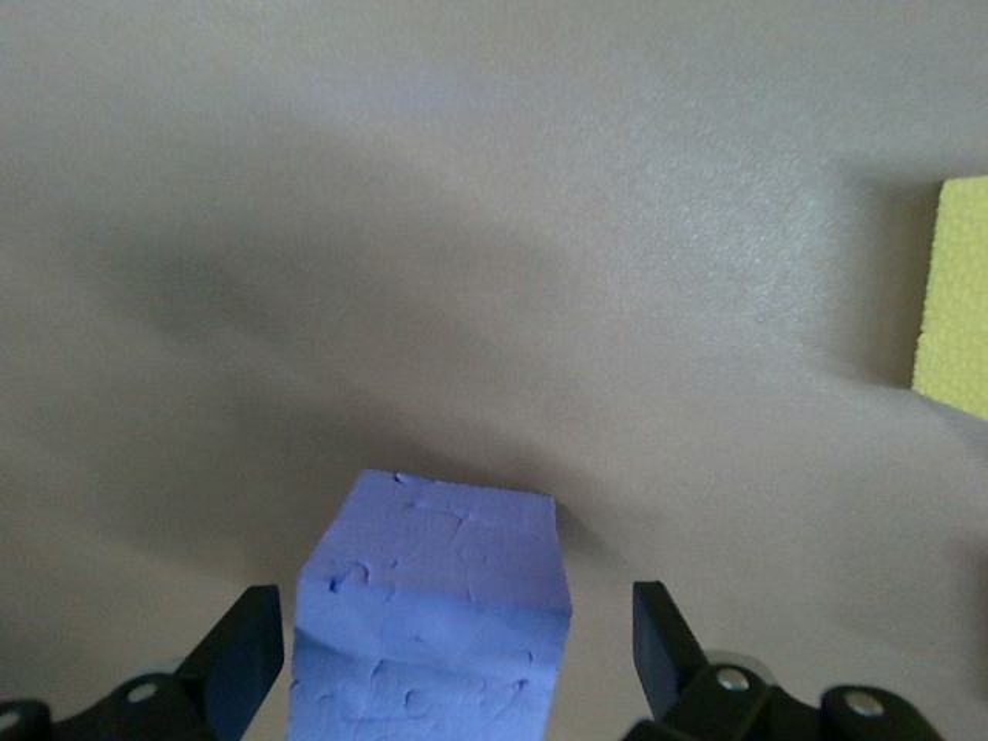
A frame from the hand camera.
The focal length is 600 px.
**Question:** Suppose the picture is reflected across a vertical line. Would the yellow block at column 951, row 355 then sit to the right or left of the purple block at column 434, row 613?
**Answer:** left

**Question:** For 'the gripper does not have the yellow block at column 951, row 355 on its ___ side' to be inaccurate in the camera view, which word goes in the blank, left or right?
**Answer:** right

